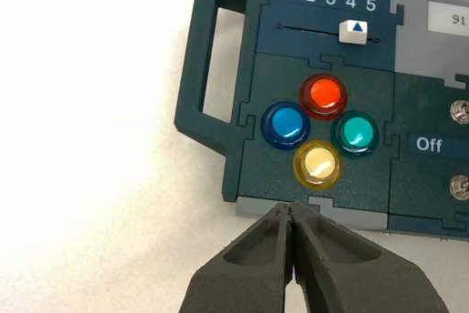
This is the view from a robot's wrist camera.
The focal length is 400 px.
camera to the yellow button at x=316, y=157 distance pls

0.252 m

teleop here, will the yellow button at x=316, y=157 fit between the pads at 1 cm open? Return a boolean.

false

